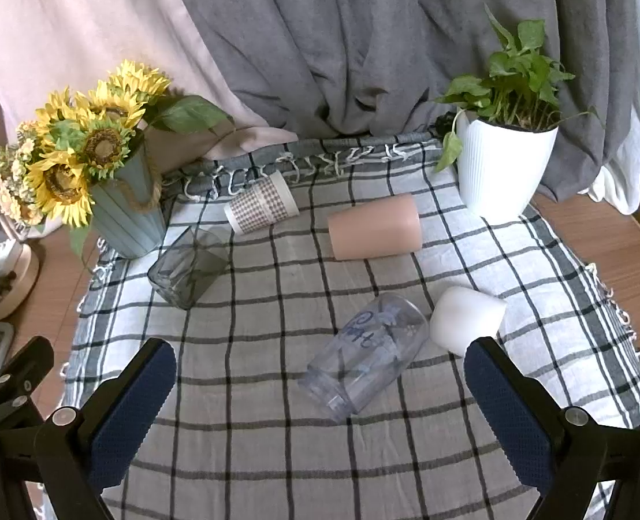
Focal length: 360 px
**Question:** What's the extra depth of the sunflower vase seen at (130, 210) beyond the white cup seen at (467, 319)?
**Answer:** about 5.2 in

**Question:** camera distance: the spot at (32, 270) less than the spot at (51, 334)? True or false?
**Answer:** false

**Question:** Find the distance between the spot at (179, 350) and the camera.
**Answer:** about 15.2 in

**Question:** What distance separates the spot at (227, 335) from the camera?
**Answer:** about 15.6 in

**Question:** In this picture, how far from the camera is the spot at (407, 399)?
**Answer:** about 12.6 in

